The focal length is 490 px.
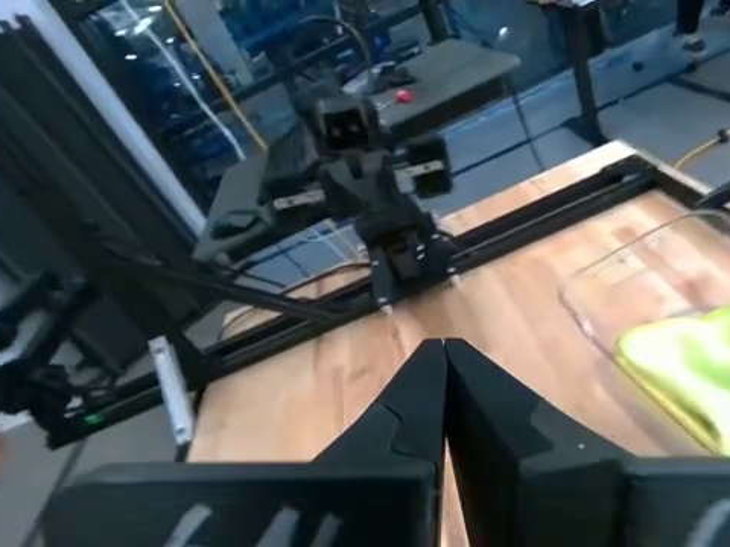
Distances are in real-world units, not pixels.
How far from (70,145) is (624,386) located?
2946 millimetres

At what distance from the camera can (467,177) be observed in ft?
9.124

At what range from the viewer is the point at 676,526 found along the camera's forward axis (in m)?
0.035

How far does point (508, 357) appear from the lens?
0.542 metres

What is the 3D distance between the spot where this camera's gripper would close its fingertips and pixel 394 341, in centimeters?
55.1

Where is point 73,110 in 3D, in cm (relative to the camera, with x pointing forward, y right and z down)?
(272.2, -154.4, -87.0)

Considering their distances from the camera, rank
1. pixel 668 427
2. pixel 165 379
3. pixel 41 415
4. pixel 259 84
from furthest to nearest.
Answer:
pixel 259 84 → pixel 41 415 → pixel 165 379 → pixel 668 427

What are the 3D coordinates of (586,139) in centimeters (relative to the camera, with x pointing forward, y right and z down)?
(254.8, 118.3, -72.0)

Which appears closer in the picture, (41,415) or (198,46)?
(41,415)

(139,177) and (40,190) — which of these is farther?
(139,177)

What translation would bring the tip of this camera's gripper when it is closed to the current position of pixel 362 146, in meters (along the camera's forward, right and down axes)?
(0.382, -0.020, -0.145)

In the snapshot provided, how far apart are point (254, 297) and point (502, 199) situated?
0.431 m

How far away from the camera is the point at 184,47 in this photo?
3305 mm

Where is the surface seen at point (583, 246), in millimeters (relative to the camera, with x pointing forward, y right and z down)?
(635, 290, -35)

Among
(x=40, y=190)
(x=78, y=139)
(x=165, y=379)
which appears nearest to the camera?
(x=40, y=190)

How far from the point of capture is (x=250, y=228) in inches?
40.82

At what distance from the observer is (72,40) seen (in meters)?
3.053

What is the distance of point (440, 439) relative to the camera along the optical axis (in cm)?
6.4

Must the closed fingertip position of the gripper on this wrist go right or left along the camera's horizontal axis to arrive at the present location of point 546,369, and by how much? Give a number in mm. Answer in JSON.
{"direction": "right", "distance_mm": 173}

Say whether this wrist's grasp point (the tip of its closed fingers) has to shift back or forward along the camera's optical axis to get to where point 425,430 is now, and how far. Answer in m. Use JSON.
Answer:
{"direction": "back", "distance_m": 0.043}

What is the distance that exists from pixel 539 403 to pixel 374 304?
64.9cm

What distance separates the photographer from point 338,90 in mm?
500

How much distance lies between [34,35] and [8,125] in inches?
109.21

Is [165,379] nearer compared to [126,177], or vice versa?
[165,379]

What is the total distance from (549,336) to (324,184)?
29.7cm

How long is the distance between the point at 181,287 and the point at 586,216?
1.883ft

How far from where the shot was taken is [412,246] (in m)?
0.693
